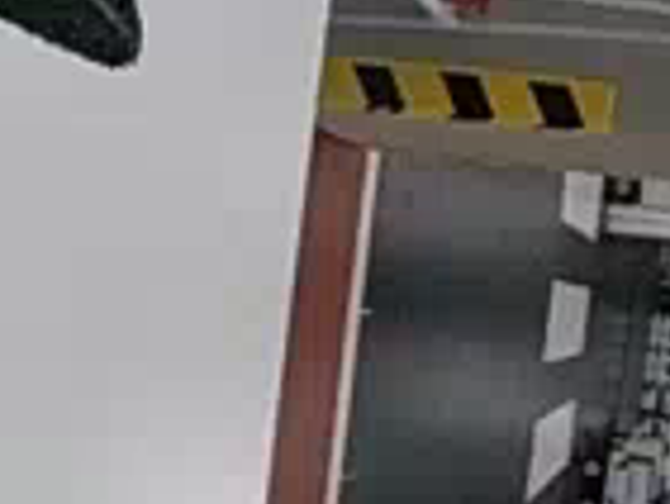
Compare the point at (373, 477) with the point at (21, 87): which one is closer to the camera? the point at (21, 87)
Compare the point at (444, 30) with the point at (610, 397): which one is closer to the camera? the point at (444, 30)
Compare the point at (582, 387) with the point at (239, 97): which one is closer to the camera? the point at (239, 97)
